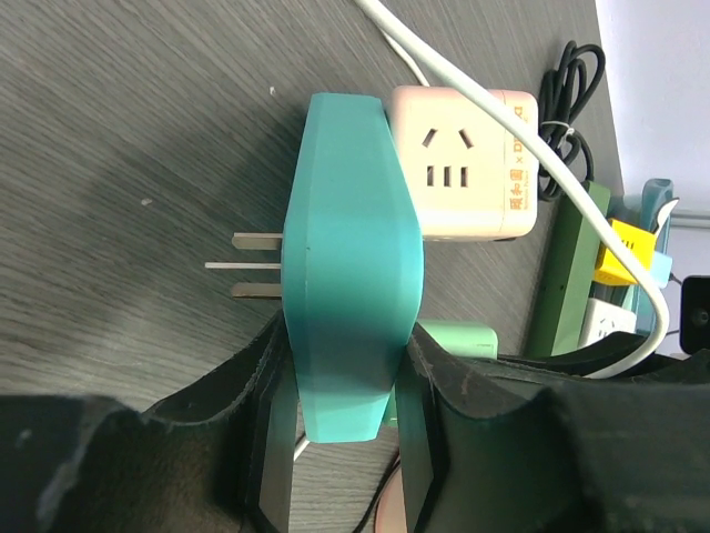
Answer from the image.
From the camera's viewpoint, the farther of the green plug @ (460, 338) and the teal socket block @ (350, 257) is the green plug.
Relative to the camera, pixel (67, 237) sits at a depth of 13.4cm.
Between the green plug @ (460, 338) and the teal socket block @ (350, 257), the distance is 9.2cm.
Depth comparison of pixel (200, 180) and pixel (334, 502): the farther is pixel (334, 502).
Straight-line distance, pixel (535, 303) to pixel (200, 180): 42.7cm.
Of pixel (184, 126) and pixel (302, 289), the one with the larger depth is pixel (184, 126).
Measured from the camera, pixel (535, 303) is 49.4cm away.
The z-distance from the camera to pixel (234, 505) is 6.7cm.
